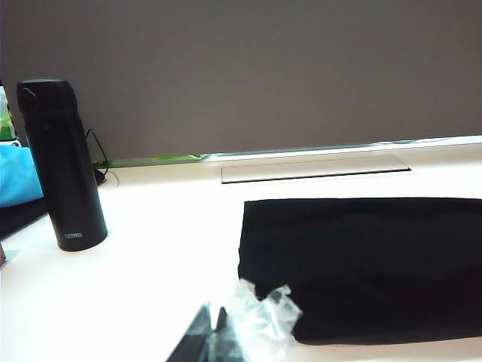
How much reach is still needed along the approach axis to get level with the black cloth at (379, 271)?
About 22.1 centimeters

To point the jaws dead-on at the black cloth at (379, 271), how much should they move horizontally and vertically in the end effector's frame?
15.3 centimeters right and 19.1 centimeters down

